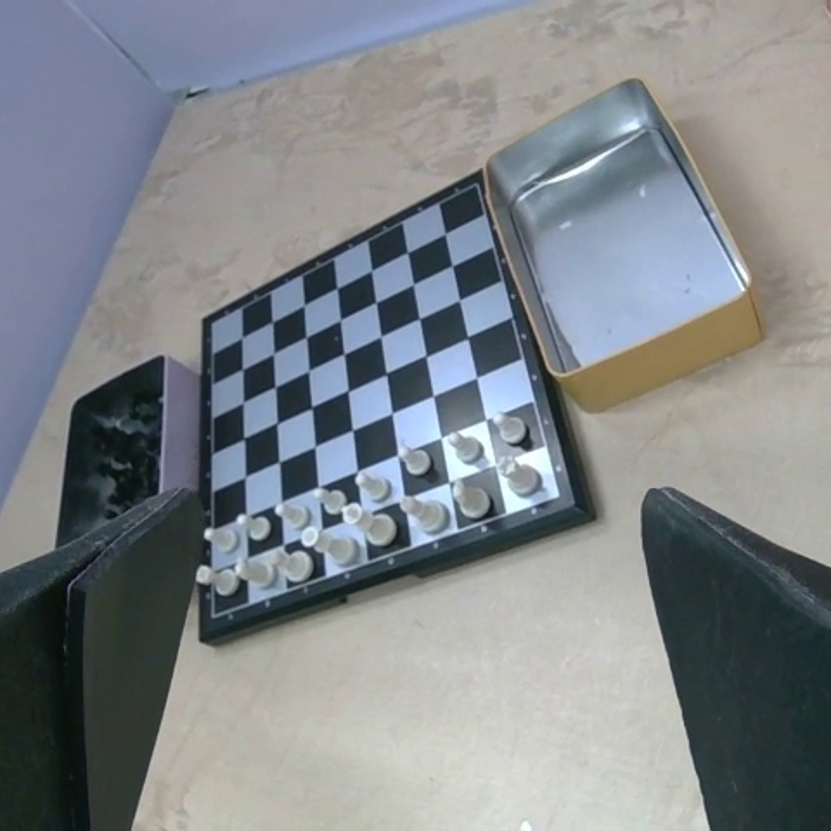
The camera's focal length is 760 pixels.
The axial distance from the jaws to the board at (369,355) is 29.2 centimetres.
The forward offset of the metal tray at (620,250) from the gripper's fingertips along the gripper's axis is 30.7 centimetres.
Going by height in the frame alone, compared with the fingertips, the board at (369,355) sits higher.
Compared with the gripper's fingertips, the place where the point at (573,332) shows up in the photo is higher.
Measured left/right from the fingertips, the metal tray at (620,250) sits 12.5 centimetres right.
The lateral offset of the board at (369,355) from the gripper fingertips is 4.0 centimetres left.
